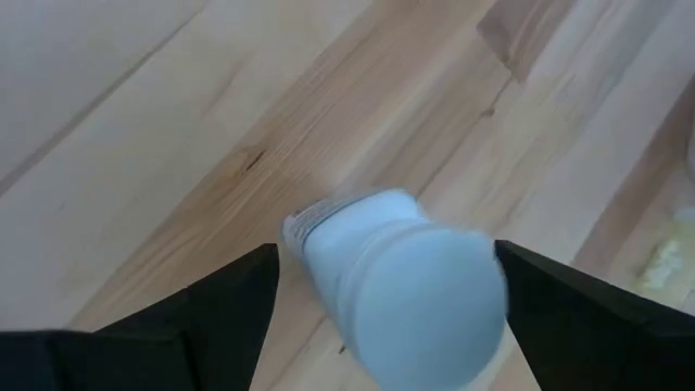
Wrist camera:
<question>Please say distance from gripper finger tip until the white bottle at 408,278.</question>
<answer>35 millimetres in a straight line.</answer>
